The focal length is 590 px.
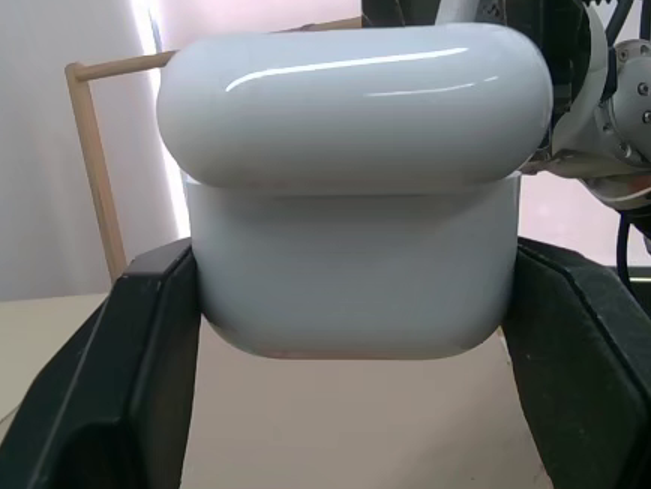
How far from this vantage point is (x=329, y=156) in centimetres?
7.3

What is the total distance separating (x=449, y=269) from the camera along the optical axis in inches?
3.38

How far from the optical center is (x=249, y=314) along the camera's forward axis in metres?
0.09

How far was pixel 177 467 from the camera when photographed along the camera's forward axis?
0.08 metres

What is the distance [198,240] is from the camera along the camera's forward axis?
8.9 centimetres

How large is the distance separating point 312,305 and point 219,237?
0.056ft

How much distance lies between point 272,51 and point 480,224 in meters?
0.04

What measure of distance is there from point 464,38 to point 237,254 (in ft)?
0.14

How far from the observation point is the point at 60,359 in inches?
2.55

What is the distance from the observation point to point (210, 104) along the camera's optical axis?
0.236 feet

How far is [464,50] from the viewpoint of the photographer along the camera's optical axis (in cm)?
7.1

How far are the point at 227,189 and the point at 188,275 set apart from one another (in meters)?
0.02

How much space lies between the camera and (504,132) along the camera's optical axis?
0.07 metres

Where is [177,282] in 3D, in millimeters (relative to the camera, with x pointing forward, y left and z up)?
(83, 21, -5)

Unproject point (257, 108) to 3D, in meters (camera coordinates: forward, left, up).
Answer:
(0.072, 0.008, 0.017)

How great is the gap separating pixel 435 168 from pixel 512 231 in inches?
0.80

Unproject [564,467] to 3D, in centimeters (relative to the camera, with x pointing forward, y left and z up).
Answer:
(7.5, -3.0, -2.8)
